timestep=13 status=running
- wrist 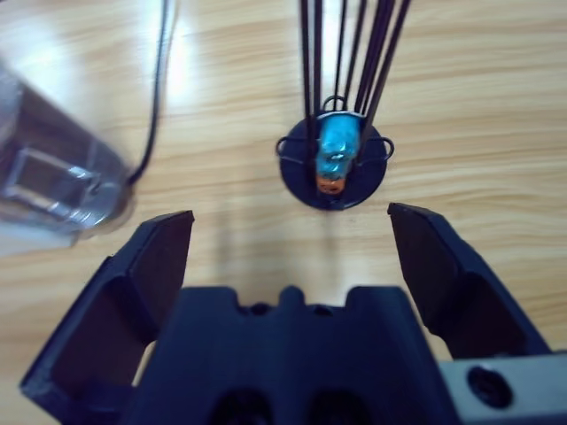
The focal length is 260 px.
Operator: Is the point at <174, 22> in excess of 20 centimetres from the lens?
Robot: Yes.
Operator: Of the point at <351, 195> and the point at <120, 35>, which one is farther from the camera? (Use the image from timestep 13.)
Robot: My answer is the point at <120, 35>.
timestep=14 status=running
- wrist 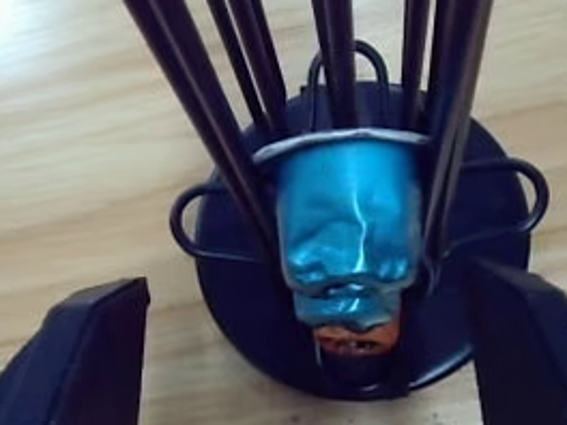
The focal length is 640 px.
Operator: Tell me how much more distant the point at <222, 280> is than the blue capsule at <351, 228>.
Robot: By about 9.9 centimetres.
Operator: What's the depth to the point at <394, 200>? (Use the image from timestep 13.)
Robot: Approximately 26.6 centimetres.
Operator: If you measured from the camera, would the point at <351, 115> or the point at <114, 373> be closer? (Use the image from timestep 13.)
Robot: The point at <114, 373> is nearer.
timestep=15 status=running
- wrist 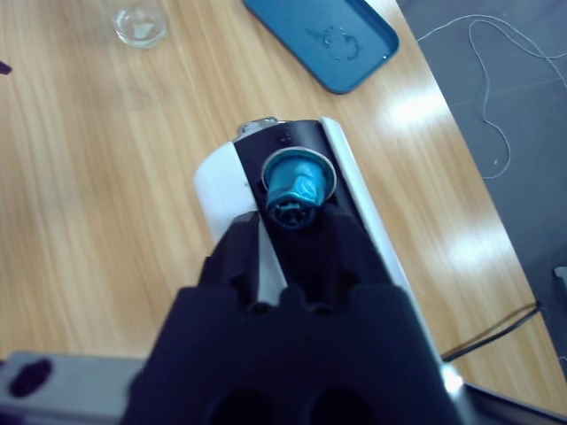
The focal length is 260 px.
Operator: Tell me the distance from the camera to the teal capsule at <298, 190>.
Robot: Close to 10.6 centimetres.
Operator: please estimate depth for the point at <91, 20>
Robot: Approximately 34.9 centimetres.
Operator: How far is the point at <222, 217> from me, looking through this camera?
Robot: About 13.9 centimetres from the camera.
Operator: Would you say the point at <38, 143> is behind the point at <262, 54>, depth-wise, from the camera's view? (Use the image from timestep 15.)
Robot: No.
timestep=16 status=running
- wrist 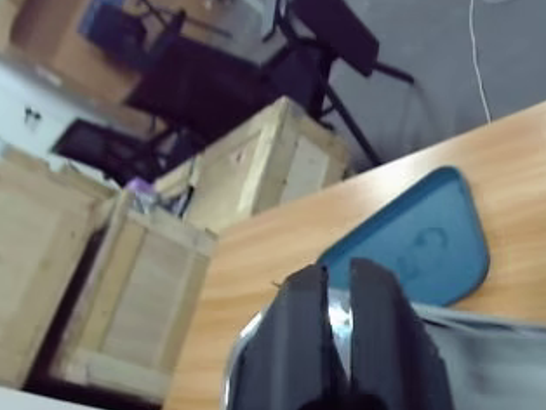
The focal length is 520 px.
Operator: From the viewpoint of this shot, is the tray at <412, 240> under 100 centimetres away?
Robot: Yes.
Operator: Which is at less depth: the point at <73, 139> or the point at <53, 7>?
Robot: The closer one is the point at <73, 139>.
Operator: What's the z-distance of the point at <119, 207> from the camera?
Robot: About 110.5 centimetres from the camera.
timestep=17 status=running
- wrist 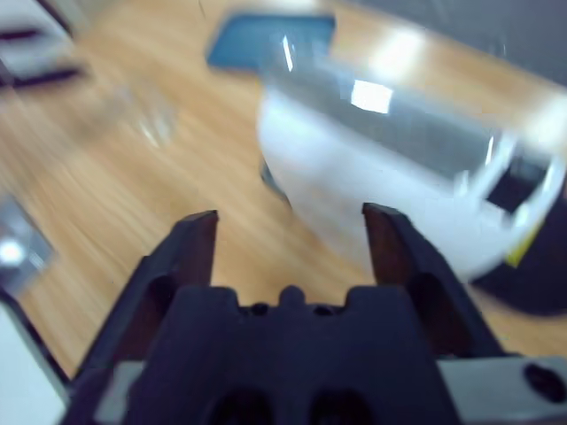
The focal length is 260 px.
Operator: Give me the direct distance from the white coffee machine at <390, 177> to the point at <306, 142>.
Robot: About 6.5 centimetres.
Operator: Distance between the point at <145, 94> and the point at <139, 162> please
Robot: About 16.1 centimetres apart.
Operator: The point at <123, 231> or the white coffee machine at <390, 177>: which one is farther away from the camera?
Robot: The point at <123, 231> lies farther out.
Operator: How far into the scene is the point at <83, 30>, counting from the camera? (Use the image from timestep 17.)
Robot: It's about 63.7 centimetres away.
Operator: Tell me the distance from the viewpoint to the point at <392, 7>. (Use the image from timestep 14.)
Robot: About 25.0 centimetres from the camera.
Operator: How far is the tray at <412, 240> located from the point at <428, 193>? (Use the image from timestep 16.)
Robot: Straight line: 5.7 centimetres.
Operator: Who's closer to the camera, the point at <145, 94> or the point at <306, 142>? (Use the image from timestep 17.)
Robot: the point at <306, 142>
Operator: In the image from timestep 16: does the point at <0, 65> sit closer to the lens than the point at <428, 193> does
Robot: No.
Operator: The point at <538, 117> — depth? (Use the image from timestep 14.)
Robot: Estimated at 22.6 centimetres.
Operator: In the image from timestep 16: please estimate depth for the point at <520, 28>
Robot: Depth: 175.1 centimetres.
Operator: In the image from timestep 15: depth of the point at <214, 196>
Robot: It's 14.0 centimetres away.
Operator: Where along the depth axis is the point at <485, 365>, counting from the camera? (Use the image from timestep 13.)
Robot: Depth: 4.7 centimetres.
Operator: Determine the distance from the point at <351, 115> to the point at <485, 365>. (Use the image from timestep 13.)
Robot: Straight line: 15.9 centimetres.
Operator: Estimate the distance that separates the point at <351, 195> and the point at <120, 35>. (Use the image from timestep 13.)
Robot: Best guess: 37.9 centimetres.
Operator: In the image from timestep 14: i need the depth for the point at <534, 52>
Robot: The depth is 23.5 centimetres.
